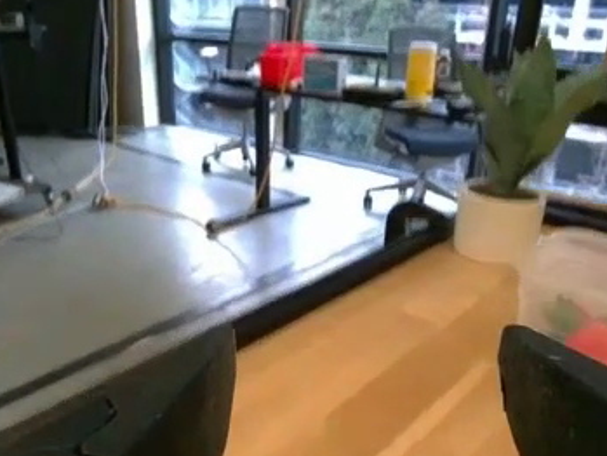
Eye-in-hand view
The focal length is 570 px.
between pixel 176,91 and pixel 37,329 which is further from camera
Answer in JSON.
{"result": "pixel 176,91"}
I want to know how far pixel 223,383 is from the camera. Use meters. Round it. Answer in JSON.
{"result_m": 0.1}
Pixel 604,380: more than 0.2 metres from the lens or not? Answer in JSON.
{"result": false}
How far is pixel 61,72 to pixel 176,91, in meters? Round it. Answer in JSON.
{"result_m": 1.0}
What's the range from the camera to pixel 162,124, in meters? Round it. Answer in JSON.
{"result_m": 5.2}
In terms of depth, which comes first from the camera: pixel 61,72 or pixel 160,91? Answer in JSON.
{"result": "pixel 61,72"}
